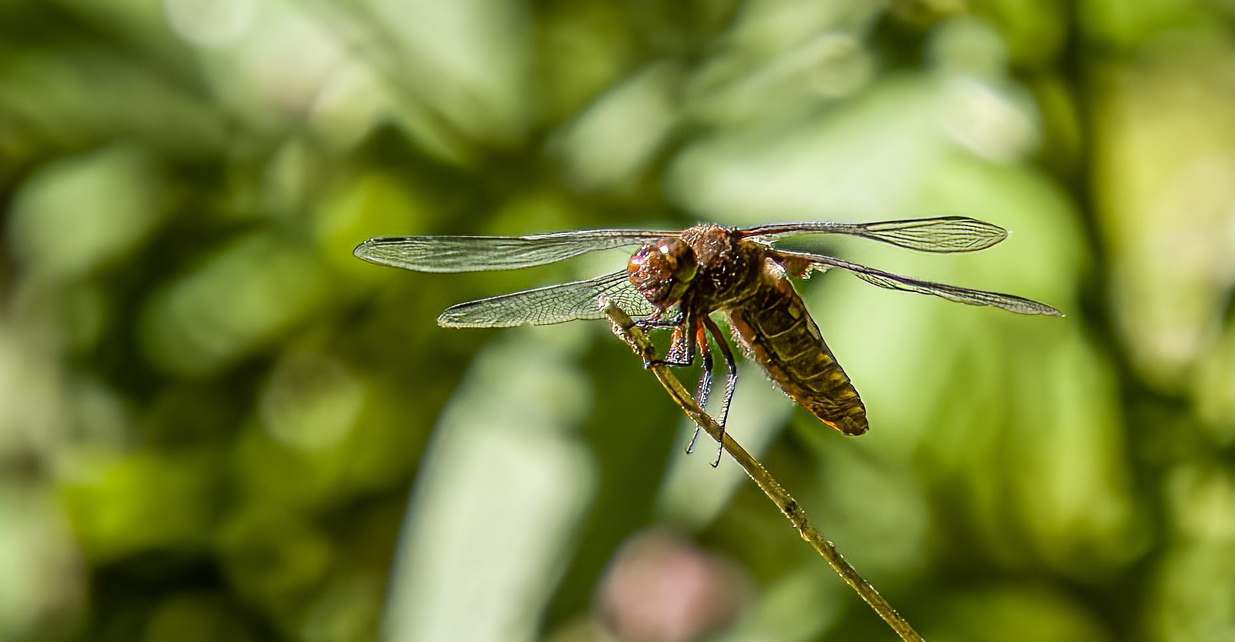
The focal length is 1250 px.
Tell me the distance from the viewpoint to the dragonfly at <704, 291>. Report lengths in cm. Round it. 12cm
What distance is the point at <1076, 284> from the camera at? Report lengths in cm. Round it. 16cm
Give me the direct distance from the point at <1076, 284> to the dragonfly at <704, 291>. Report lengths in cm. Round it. 6cm
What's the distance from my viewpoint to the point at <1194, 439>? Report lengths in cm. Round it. 16cm
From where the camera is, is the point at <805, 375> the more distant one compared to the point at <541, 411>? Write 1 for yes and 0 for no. 0
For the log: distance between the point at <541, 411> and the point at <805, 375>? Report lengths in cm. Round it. 5cm
